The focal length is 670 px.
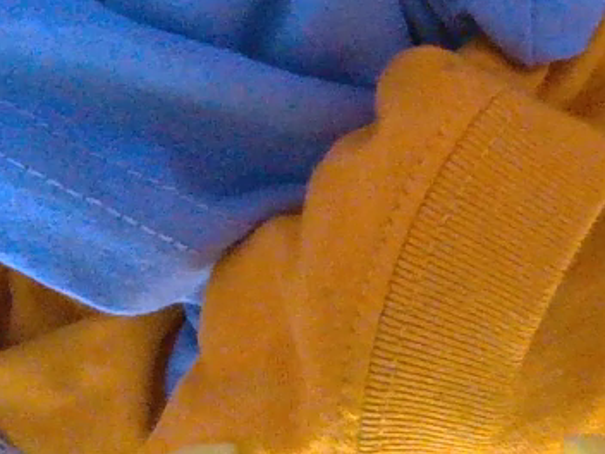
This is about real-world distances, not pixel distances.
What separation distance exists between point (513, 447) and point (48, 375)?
4.03 inches

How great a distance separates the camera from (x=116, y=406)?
0.150m

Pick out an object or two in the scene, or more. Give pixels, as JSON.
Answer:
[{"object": "orange-yellow shirt", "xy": [487, 294]}]

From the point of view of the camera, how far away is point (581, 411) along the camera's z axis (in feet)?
0.321

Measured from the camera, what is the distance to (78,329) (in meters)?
0.155

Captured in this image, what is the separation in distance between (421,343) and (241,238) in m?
0.038

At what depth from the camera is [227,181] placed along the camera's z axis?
0.114 metres

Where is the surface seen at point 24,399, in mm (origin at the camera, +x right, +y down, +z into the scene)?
(-59, 37, 154)

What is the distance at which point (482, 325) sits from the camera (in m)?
0.092

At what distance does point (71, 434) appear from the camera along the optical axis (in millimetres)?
152

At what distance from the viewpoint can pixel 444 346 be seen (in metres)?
0.091

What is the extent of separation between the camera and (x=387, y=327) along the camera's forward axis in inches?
3.60

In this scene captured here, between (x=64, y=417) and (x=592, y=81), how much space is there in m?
0.129

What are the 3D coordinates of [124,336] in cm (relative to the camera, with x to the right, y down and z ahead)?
(-3.8, 2.4, 15.2)
